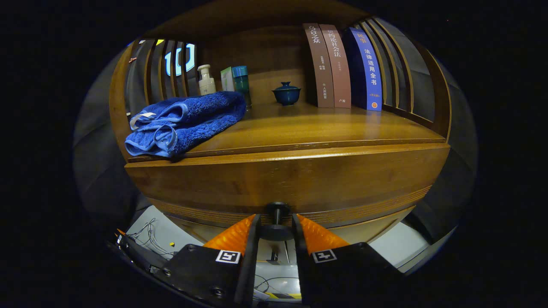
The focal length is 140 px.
From the camera's viewpoint, the farther of the teal cylindrical container located at x=240, y=81 and the point at x=348, y=155 is the teal cylindrical container located at x=240, y=81.
From the camera's viewpoint, the farther of the point at x=260, y=143 and the wooden countertop located at x=317, y=126 is the wooden countertop located at x=317, y=126.
From the camera's viewpoint, the farther of the cream pump bottle located at x=206, y=80 and the folded blue terry towel located at x=184, y=122 is the cream pump bottle.
From the camera's viewpoint, the farther of the point at x=355, y=67 and the point at x=221, y=208 is the point at x=355, y=67.
From the camera's viewpoint, the farther of the point at x=279, y=65 and the point at x=335, y=103 is the point at x=279, y=65.
